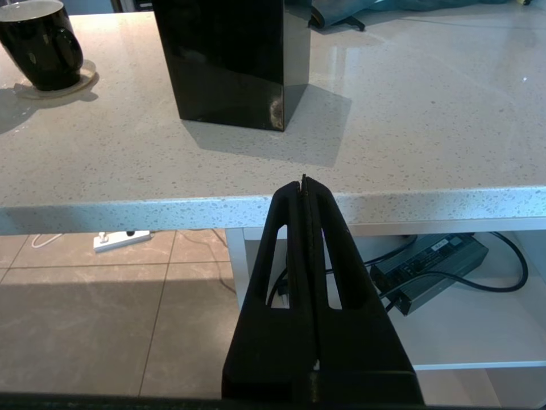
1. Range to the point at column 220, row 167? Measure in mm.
about 362mm
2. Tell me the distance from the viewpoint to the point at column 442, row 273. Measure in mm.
about 674mm
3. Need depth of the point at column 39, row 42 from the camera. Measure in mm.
about 454mm
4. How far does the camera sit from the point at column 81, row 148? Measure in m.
about 0.394m
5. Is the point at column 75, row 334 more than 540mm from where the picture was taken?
yes
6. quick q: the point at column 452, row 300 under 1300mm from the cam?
yes
